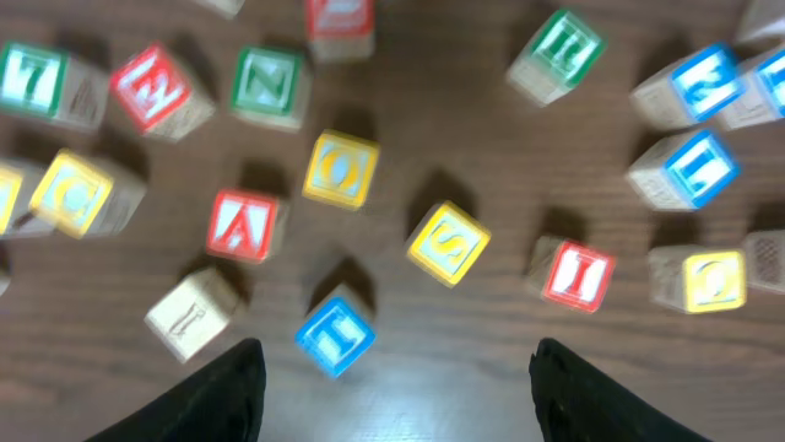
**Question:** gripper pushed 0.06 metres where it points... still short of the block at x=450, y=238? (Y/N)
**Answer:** Y

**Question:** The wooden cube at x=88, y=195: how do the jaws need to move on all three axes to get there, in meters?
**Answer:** left by 0.145, up by 0.001 and forward by 0.102

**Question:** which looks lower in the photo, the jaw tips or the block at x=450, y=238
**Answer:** the jaw tips

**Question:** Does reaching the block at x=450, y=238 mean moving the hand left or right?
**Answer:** right

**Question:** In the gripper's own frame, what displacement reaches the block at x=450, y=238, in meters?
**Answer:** right by 0.028, down by 0.022 and forward by 0.102

